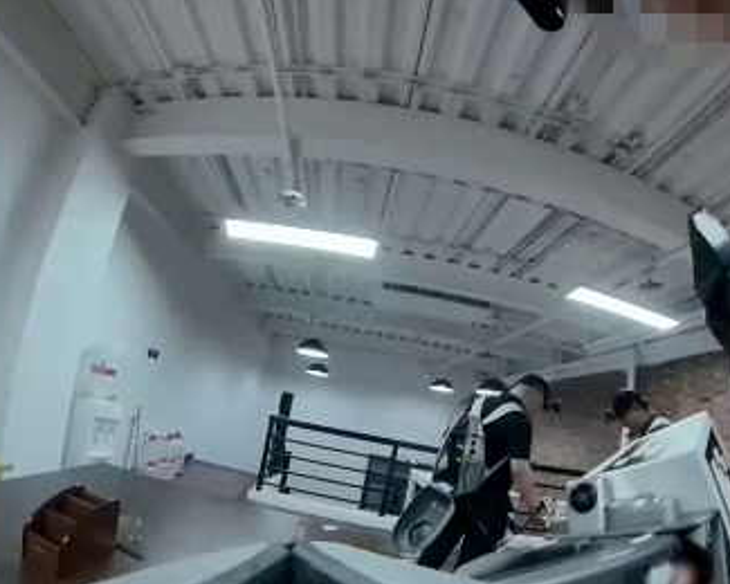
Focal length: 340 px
Need depth of pixel [540, 192] from the camera. Use meters. Answer: 2.13 m
Need depth of pixel [99, 524] from the camera. Use meters. Answer: 0.39 m
Need depth of pixel [248, 126] from the camera. Use meters. Answer: 2.01 m
